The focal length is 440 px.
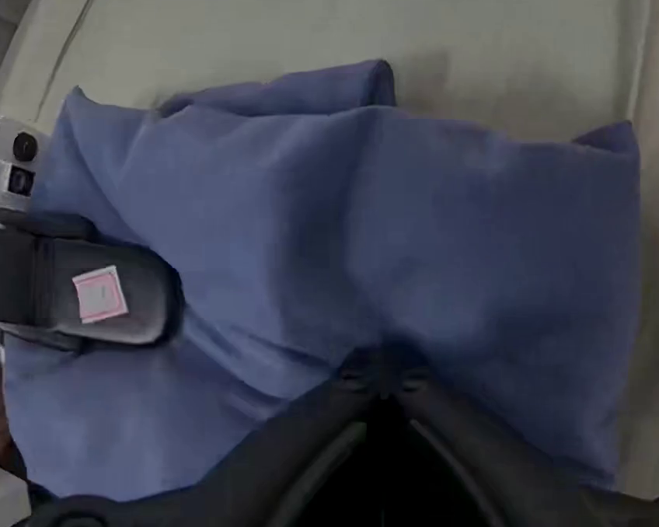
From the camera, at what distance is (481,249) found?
0.09m

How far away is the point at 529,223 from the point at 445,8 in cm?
8.4

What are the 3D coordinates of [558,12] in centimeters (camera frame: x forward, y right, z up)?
(10.0, 6.6, 7.0)

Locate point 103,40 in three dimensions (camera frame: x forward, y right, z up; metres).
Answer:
(0.290, -0.184, 0.164)

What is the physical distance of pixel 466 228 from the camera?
0.09 metres

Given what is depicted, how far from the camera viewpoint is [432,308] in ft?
0.31

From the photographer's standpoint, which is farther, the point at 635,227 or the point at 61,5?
the point at 61,5

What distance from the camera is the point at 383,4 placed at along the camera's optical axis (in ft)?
0.45

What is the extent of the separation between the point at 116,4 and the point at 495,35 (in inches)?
12.77

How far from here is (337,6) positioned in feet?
0.49

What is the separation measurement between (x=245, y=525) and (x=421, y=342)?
0.188ft

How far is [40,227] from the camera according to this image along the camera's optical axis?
0.536ft

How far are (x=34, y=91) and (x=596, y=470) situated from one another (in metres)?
0.55

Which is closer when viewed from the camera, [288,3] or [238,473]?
[238,473]

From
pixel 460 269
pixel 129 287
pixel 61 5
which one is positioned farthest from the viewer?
pixel 61 5

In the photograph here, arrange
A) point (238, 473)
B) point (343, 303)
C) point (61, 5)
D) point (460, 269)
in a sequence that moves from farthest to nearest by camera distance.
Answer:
point (61, 5)
point (343, 303)
point (460, 269)
point (238, 473)

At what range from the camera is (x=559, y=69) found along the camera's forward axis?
0.328 ft

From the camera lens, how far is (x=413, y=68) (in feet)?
0.42

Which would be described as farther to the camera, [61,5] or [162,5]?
[61,5]

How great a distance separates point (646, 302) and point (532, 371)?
3.4cm

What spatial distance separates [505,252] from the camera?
0.09m

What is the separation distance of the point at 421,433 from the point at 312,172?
0.218 feet

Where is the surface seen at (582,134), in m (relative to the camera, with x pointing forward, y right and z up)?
(0.095, 0.063, 0.030)
